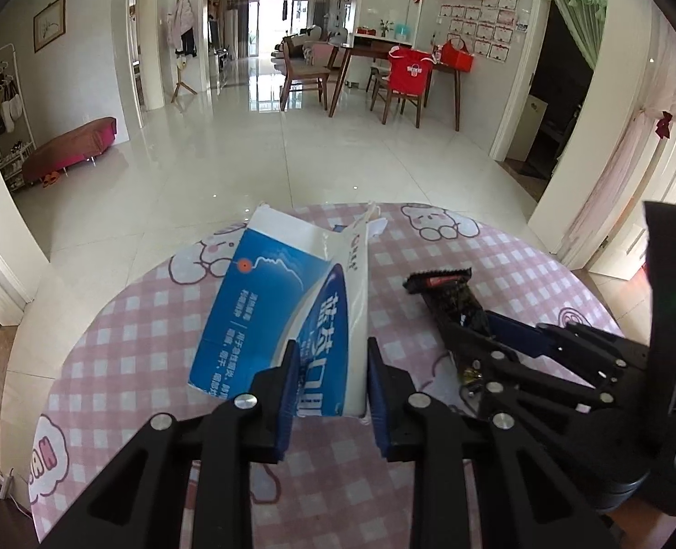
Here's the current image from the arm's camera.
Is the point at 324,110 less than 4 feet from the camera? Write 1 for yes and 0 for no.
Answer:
0
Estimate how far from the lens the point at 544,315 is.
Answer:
Somewhere near 0.6 feet.
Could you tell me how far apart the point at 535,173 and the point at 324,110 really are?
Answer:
That's roughly 7.3 feet.
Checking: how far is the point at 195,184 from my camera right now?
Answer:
Estimated at 4.8 feet.
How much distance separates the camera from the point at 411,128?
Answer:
About 7.7 feet.
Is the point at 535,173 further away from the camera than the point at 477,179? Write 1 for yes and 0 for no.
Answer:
1
